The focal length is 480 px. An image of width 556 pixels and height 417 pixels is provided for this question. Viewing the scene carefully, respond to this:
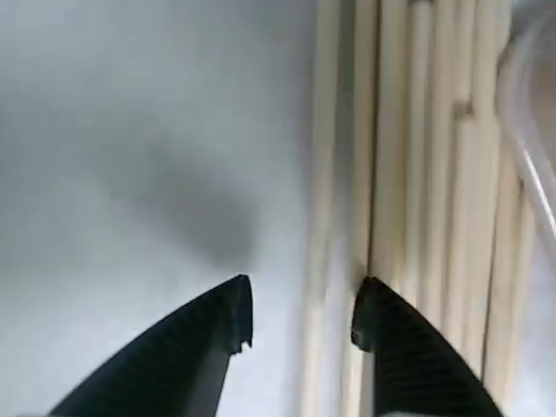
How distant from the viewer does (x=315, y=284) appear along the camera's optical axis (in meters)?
0.135

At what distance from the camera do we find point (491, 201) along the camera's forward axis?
0.131 metres

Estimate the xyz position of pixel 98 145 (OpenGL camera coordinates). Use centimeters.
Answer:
(-4.5, 1.6, -12.1)

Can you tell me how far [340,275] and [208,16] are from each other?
0.250 feet

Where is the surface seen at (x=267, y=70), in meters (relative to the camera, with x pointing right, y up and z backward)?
(-0.003, 0.034, -0.120)

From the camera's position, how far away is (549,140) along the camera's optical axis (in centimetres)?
12.4

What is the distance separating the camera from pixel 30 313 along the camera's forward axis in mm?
131

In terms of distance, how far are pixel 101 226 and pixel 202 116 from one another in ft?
0.129

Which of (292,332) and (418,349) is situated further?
(292,332)

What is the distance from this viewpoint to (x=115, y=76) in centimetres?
11.7

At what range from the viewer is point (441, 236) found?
13.2cm

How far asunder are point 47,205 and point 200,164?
40 millimetres

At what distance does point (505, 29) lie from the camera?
12.0 centimetres

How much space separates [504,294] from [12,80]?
142 mm

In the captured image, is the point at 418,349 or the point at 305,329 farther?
the point at 305,329

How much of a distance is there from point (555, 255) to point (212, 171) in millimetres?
98

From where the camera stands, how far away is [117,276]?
0.426 feet

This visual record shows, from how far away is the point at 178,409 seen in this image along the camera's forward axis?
8.5cm

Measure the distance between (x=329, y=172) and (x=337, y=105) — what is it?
1.7cm

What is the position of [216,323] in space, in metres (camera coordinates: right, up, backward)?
(-0.014, -0.026, -0.109)
